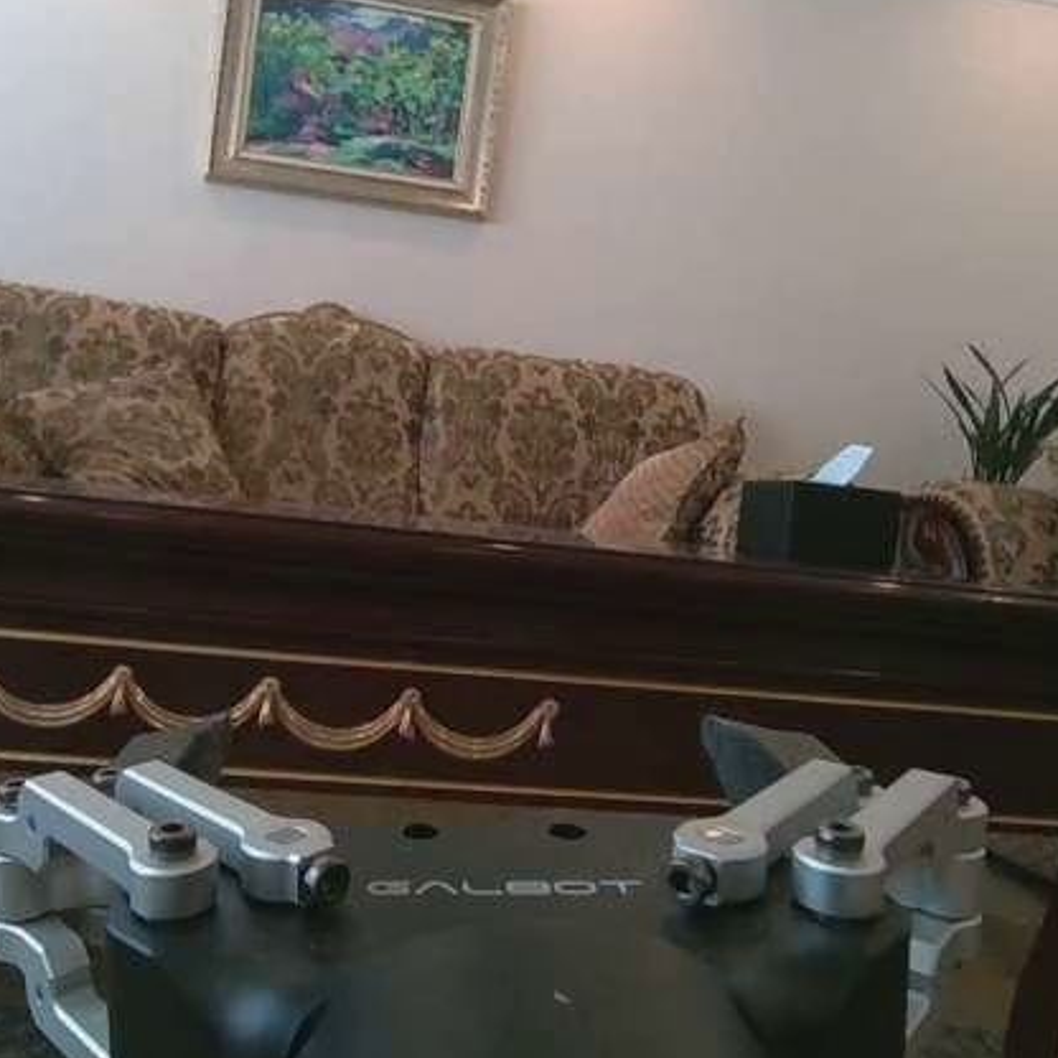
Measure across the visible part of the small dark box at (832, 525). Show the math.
Actual size ≈ 15.8 cm
Edge pixels: (742, 516), (896, 533)
Apparent size = √((896 − 742)² + (533 − 516)²) = 155 px
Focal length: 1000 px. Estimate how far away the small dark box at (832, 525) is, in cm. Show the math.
Depth = focal length × actual size ÷ apparent size = 1000 × 15.8 ÷ 155 = 101.9 cm
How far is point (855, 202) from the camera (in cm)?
309.8
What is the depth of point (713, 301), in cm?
304.0
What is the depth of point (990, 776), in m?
0.852
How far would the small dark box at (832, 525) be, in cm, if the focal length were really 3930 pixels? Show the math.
Depth = focal length × actual size ÷ apparent size = 3930 × 15.8 ÷ 155 = 400.6 cm
